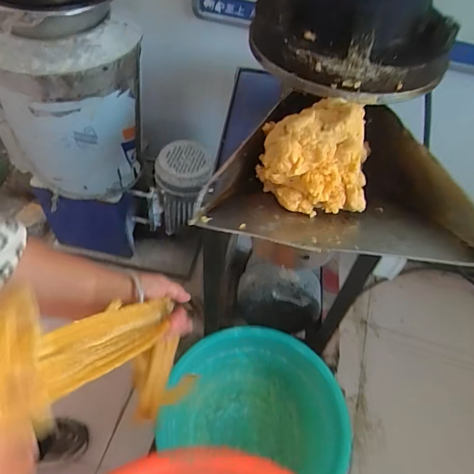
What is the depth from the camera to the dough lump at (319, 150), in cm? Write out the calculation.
Edges: (312, 105), (311, 217)
Actual span across the line of sight ≈ 6.8 cm
Apparent span = √((312 - 311)² + (217 - 105)²) = 112 px
Focal length ≈ 400 px
Depth = focal length × actual span / apparent span = 400 × 6.8 / 112 = 24.3 cm
